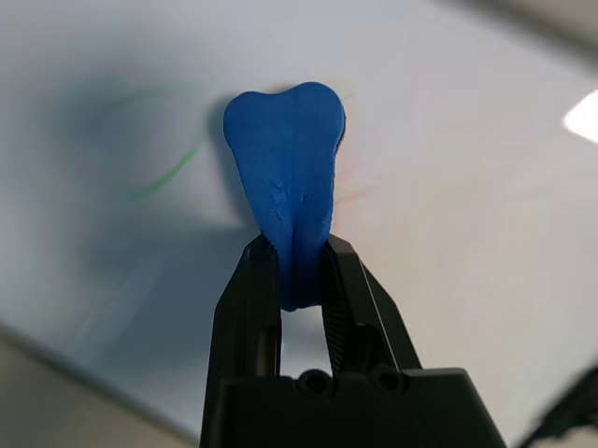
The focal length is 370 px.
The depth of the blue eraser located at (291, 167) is 12.1 centimetres.
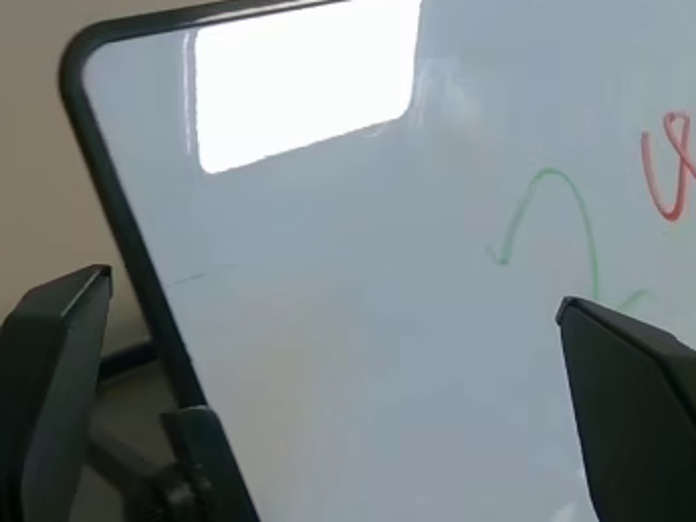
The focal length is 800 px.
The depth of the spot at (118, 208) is 11.1 centimetres.
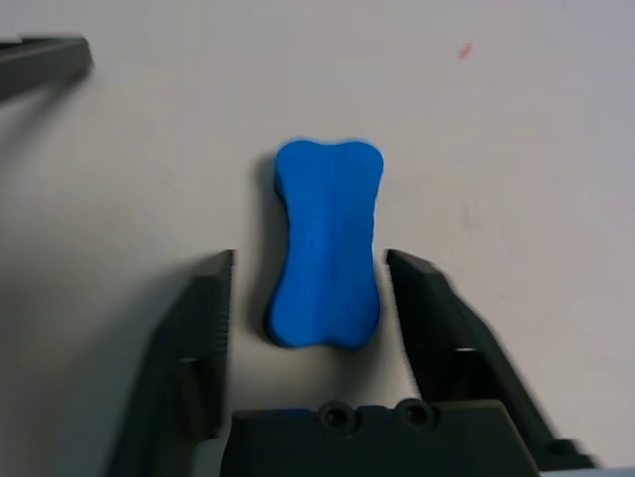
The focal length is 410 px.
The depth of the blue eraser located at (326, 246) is 14.3 centimetres.
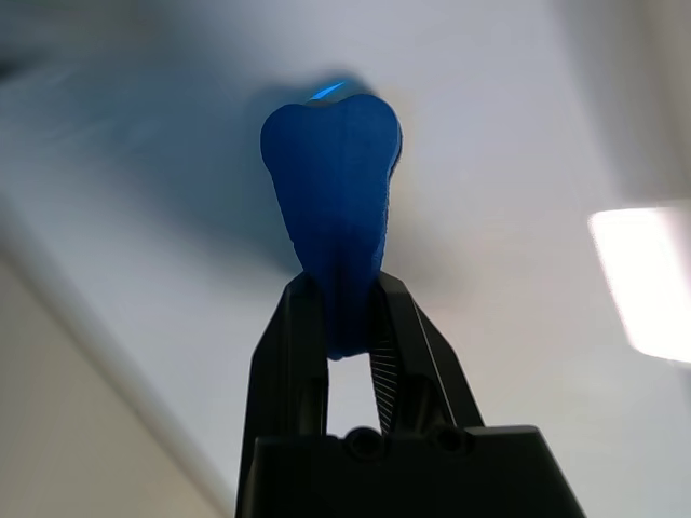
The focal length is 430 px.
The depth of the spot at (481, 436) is 6.9 centimetres.
